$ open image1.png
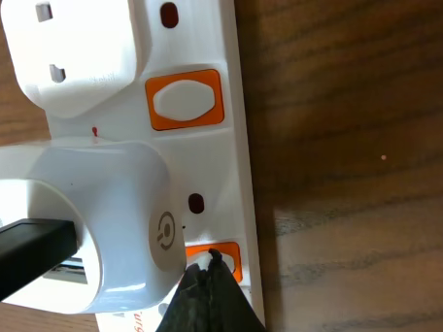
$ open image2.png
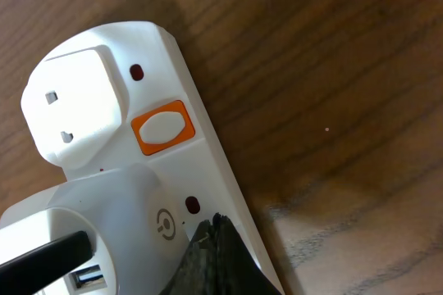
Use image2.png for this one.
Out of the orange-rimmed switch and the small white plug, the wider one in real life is the small white plug.
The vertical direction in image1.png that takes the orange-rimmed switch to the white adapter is down.
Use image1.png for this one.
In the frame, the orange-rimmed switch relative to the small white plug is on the right.
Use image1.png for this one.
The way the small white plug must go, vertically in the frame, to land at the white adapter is down.
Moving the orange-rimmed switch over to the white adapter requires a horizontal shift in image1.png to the left.
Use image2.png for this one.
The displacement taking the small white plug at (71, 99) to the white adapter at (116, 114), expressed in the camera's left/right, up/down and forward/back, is 2.0cm to the right, 0.7cm down and 0.6cm back.
